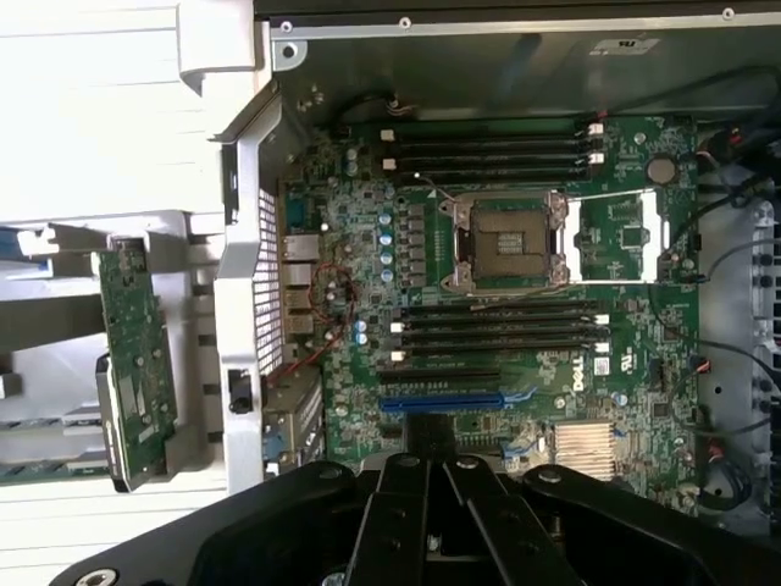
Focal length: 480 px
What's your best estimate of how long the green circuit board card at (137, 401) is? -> 155 millimeters
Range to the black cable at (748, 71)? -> 274 millimeters
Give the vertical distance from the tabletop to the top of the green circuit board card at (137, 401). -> 82 millimeters
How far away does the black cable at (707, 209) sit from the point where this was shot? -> 355 millimeters
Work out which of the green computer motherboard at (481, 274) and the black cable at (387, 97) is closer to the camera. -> The black cable
